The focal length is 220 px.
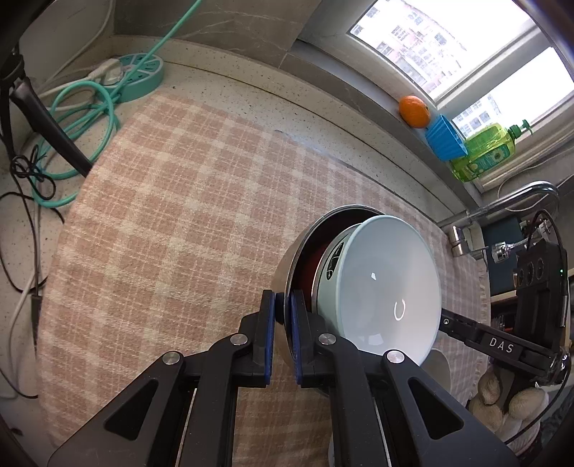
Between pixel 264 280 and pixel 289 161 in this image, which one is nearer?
pixel 264 280

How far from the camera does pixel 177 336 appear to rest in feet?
0.482

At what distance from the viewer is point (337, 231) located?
15.5 cm

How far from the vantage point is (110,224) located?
14.5cm

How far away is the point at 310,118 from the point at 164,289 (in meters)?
0.351

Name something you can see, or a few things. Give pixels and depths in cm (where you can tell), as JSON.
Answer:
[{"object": "blue cup", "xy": [445, 138], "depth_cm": 34.2}, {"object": "checked cloth", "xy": [172, 234], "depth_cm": 16.9}, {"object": "pale blue bowl", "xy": [387, 295], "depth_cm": 14.6}, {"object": "red bowl", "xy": [314, 266], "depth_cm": 13.5}, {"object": "green soap bottle", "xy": [481, 153]}, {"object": "steel bowl", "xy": [300, 252]}]

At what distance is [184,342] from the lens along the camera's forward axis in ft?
0.487

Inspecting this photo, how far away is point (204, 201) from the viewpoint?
0.190 meters

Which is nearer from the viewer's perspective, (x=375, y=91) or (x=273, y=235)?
(x=273, y=235)

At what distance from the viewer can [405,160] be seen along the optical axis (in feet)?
1.357

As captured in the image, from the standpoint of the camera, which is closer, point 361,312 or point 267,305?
point 267,305

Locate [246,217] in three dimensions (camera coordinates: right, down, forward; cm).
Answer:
(-3.3, -2.0, 20.3)

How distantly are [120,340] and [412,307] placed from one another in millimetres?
232

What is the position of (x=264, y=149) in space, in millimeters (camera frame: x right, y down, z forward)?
(-21, -103, 240)

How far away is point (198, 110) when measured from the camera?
216mm

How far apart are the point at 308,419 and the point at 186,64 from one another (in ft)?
1.761

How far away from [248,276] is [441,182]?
53.2 centimetres

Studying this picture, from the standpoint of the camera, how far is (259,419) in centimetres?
14.8
